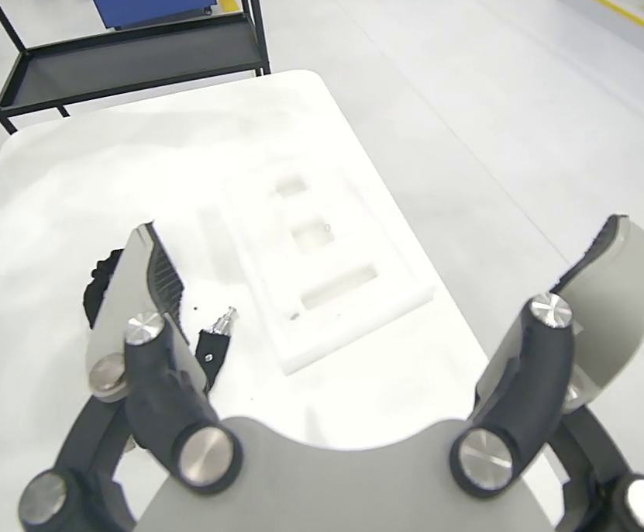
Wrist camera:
Comparing the point at [409, 85] with the point at [295, 236], the nearer to the camera is the point at [295, 236].
Of the point at [31, 281] and the point at [553, 126], the one nearer the lens is the point at [31, 281].
The distance between the lens and the point at [138, 242] is 4 inches.
From the viewpoint of this photo, the point at [428, 140] is 57 inches away.
Along the camera's viewing axis, the point at [146, 343] is 3 inches out.
